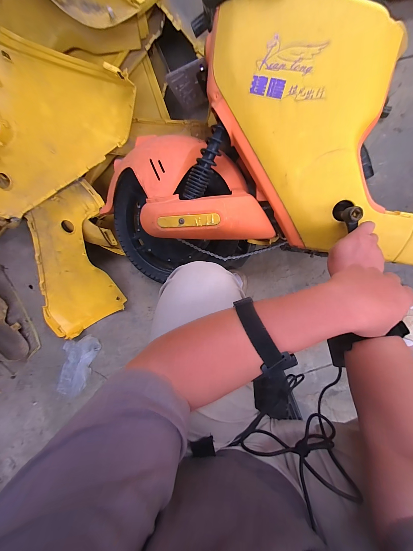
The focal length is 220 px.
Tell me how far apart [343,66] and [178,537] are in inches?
25.43

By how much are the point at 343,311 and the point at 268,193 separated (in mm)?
323

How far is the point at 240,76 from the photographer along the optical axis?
0.402m

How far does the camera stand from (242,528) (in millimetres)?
201

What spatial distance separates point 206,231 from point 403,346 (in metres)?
0.394

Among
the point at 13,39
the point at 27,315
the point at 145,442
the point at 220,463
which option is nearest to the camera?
the point at 145,442

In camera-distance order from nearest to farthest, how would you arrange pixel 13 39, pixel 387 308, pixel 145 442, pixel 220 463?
pixel 145 442 < pixel 387 308 < pixel 220 463 < pixel 13 39

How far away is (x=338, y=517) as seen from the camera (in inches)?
11.83

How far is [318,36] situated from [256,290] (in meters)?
0.596

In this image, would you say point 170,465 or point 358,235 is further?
point 358,235

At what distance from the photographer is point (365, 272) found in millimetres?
275

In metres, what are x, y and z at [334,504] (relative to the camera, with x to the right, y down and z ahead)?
(0.183, 0.327, 0.308)

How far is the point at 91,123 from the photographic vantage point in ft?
1.900

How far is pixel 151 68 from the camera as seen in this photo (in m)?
0.624

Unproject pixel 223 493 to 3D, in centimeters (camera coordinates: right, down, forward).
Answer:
(1.8, 24.0, 23.8)

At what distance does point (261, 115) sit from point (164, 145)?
23.4 centimetres

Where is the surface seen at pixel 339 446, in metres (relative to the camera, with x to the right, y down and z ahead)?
(0.217, 0.279, 0.351)

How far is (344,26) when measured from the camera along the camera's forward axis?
0.354 m

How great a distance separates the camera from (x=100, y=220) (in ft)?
2.471

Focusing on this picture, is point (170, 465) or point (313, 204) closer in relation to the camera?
point (170, 465)

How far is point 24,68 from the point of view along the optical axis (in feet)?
1.738

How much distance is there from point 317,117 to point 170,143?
0.316 m
